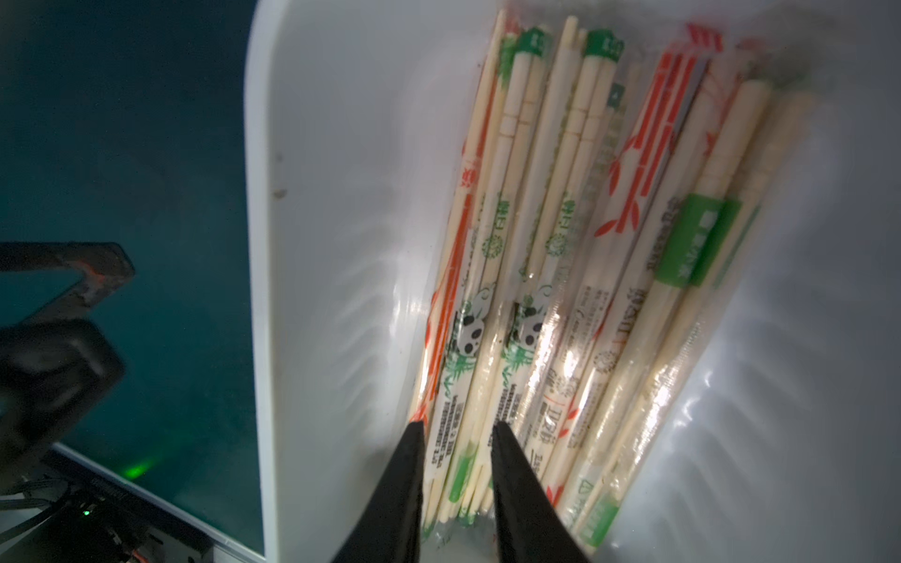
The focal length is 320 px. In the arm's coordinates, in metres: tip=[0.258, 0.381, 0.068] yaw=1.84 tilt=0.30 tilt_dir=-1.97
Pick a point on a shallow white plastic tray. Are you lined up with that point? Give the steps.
Shallow white plastic tray: at (767, 479)
Going straight down, the gripper lands at: (469, 390)
Gap right in the image ≈ 0.097 m
Gap up in the image ≈ -0.012 m
Image right, in the arm's axes = (cos(yaw), sin(yaw)) = (cos(1.84), sin(1.84)) = (-0.266, 0.964)
Image up, in the arm's axes = (-sin(yaw), cos(yaw)) = (-0.964, -0.266)
Move = gap right × image right + gap up × image up = 0.097 × (-0.266, 0.964) + (-0.012) × (-0.964, -0.266) = (-0.014, 0.097) m
New position = tip + move = (0.258, 0.381) + (-0.014, 0.097) = (0.244, 0.478) m
Distance to move = √((-0.014)² + 0.097²) = 0.098 m
Lined up (within 0.02 m)? 0.098 ≥ 0.02, so no
